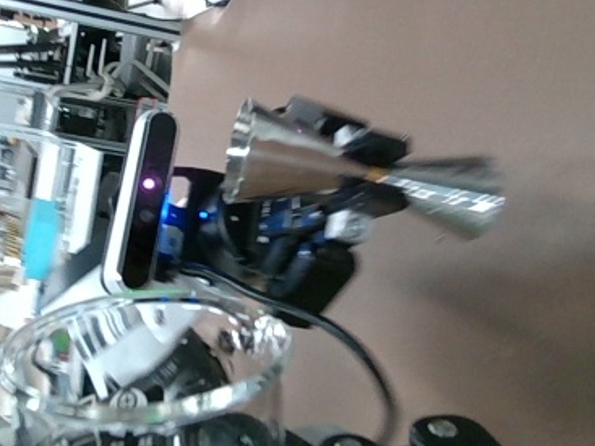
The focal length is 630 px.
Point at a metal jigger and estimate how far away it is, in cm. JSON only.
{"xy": [281, 159], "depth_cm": 27.0}
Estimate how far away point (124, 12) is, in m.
1.407
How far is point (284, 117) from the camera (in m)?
0.283
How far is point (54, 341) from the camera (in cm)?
13.4
